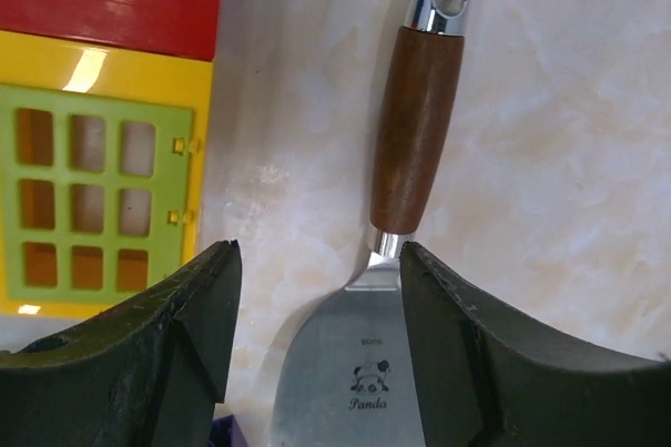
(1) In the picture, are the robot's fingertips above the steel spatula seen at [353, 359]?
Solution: Yes
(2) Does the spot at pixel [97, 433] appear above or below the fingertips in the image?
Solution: Below
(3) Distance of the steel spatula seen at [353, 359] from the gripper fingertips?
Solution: About 3.8 inches
